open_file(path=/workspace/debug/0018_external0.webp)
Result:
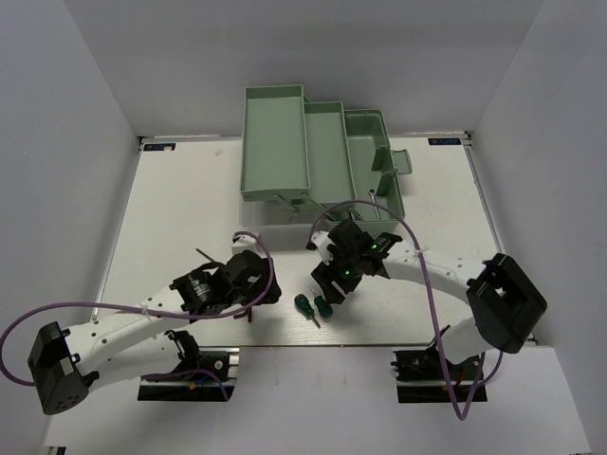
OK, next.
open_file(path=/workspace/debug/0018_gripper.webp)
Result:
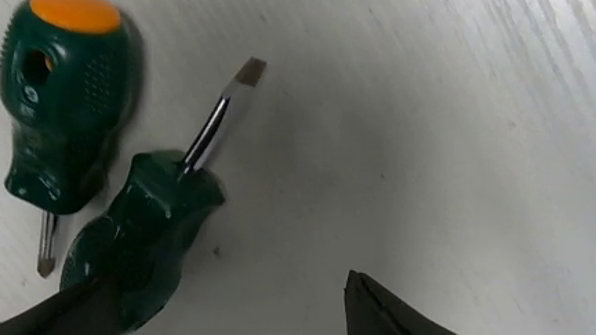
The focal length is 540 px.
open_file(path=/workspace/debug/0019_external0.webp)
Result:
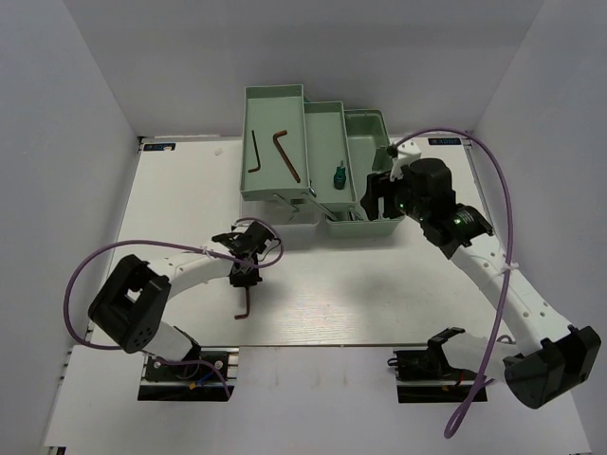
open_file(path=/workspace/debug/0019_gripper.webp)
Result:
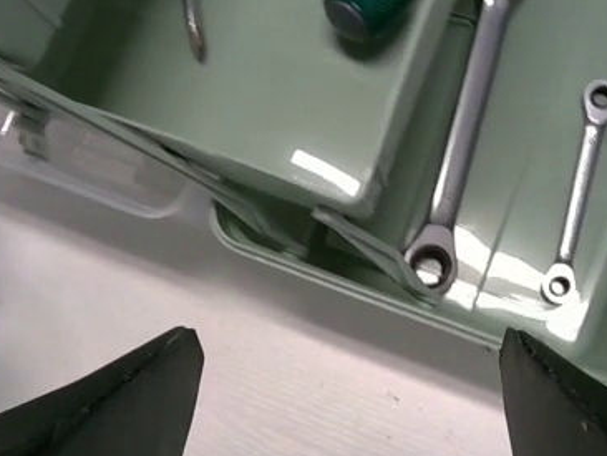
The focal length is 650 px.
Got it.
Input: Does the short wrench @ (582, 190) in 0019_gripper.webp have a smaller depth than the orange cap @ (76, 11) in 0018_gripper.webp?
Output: No
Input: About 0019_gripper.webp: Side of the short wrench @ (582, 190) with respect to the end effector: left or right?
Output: right
